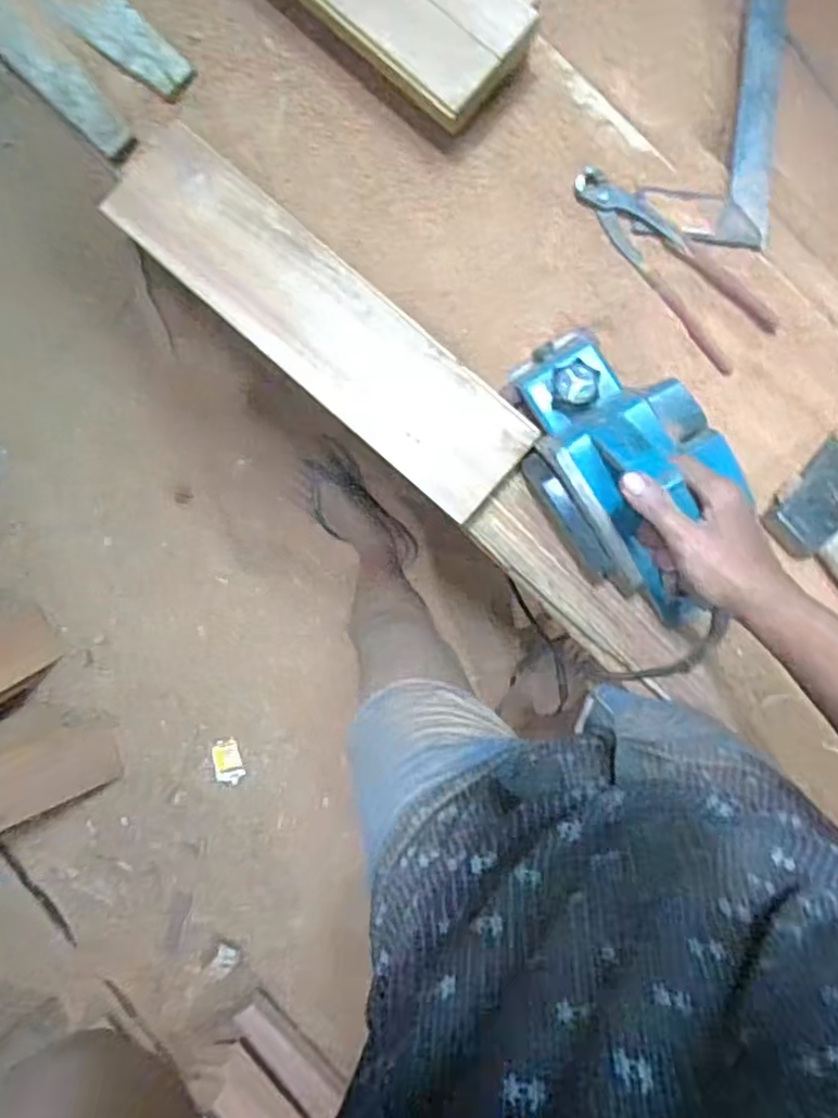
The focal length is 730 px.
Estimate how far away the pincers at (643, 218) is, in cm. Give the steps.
Opposite edges: (573, 190), (730, 365)
Actual size ≈ 21.7 cm
Apparent size = √((730 − 573)² + (365 − 190)²) = 235 px
Distance from the camera = focal length × actual size / apparent size = 730 × 21.7 / 235 = 67.4 cm
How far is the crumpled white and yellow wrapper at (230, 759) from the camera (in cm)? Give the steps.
Opposite edges: (230, 738), (230, 785)
Actual size ≈ 8.6 cm
Apparent size = 785 − 738 = 47 px
Distance from the camera = focal length × actual size / apparent size = 730 × 8.6 / 47 = 133.6 cm
